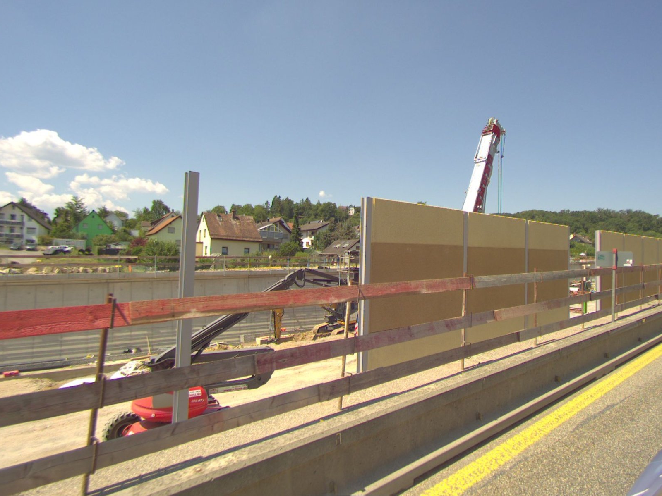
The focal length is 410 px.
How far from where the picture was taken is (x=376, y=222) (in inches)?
463

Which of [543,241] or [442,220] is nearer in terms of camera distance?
[442,220]

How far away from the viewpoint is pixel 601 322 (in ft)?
26.7

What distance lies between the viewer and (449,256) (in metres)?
14.0

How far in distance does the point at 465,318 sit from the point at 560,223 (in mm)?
9447

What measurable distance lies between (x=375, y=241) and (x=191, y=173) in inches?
215

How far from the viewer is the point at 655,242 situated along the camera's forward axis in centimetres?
3225

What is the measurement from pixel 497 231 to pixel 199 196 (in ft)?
39.7

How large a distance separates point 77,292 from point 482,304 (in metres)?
23.5

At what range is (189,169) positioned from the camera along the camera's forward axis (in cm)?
821

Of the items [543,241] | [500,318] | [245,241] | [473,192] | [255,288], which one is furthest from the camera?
[245,241]

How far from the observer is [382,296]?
466 inches

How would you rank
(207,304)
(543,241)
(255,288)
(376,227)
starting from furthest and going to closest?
(255,288)
(207,304)
(543,241)
(376,227)

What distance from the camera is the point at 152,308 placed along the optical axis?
28156 mm

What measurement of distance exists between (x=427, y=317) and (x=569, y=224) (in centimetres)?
1247

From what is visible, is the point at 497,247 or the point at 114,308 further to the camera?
the point at 114,308

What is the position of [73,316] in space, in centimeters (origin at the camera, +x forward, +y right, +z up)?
(2531, -1538, -394)

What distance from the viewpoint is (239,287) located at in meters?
32.5

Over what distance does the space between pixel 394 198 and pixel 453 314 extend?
480 cm

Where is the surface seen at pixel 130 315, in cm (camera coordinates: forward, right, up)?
(2726, -1295, -420)

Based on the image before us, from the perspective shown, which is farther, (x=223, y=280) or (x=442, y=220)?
(x=223, y=280)

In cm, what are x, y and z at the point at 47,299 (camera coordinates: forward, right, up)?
(2470, -1649, -288)

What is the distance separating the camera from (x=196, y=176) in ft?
27.7
